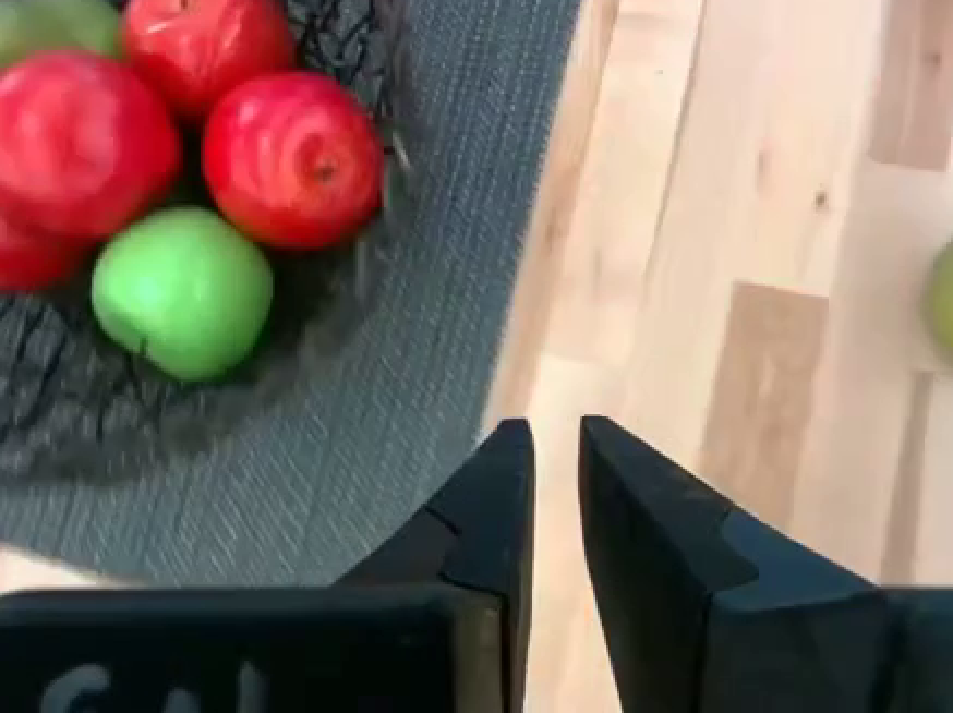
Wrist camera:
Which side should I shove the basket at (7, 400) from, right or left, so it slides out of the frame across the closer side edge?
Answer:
Right
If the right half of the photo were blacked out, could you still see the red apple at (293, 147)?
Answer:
Yes
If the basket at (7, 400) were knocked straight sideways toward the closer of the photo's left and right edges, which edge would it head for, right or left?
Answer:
Left
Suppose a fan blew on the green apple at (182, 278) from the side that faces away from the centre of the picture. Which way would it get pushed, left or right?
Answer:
Right
